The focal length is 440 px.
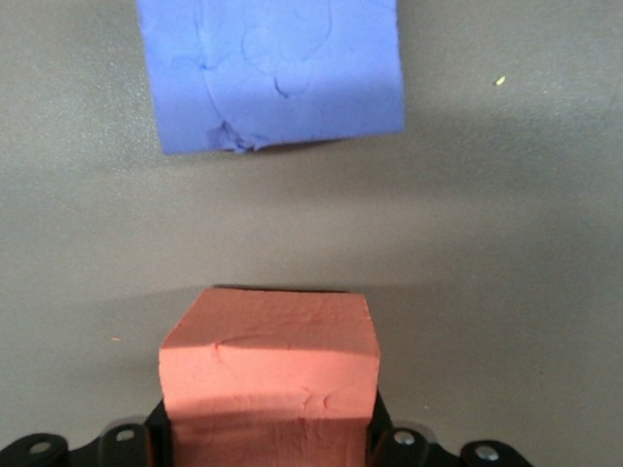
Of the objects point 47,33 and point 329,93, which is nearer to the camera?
point 329,93

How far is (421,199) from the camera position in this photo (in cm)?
17.3

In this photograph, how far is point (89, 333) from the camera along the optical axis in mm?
183

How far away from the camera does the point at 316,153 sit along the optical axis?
16.9 cm

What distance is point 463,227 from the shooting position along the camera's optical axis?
0.176 meters

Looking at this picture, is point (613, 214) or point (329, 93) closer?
point (329, 93)

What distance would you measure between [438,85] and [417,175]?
0.110 feet

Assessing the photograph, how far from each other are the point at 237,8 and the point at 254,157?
0.069 m

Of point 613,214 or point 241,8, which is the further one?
point 613,214

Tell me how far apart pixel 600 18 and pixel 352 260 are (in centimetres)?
12.5

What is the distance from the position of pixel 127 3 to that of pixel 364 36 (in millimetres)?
99

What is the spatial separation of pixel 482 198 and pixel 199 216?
11.2 cm

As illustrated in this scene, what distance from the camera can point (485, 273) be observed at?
0.591ft

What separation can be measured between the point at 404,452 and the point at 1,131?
178 mm

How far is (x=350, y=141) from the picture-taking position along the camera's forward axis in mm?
168

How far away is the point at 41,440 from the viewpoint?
0.104m

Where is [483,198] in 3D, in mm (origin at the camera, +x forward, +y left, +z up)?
(174, -68, 14)

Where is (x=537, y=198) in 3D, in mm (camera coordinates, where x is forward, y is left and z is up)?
(174, -89, 14)

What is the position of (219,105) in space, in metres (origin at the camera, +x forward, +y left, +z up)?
(0.108, 0.023, 0.031)

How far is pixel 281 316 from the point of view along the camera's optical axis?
142 millimetres

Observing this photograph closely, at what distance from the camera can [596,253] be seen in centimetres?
18.0
